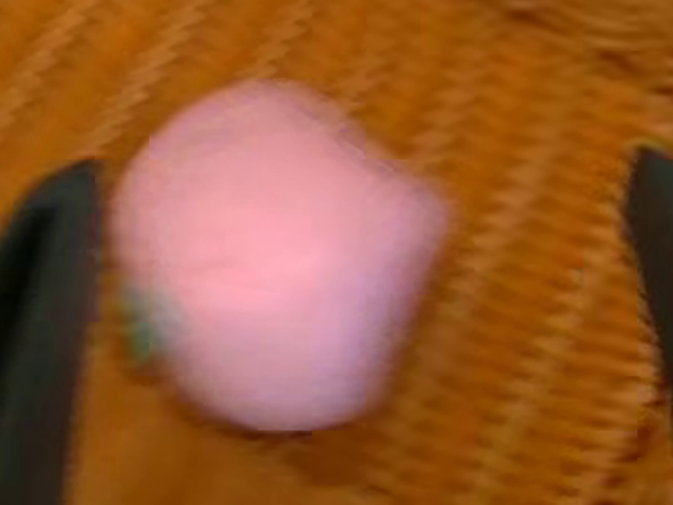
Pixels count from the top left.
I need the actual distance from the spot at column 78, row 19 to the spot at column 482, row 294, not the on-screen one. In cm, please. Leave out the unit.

14.5

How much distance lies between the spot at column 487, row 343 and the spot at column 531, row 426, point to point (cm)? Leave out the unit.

2.7

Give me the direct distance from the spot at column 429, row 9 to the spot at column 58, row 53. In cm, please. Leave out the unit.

11.4

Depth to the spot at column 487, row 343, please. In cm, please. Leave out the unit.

33.1

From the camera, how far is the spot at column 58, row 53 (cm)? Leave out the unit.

32.0

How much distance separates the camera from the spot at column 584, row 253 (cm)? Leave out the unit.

34.0

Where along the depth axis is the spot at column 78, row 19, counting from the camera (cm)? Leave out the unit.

32.3

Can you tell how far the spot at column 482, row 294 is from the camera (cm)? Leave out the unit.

33.3

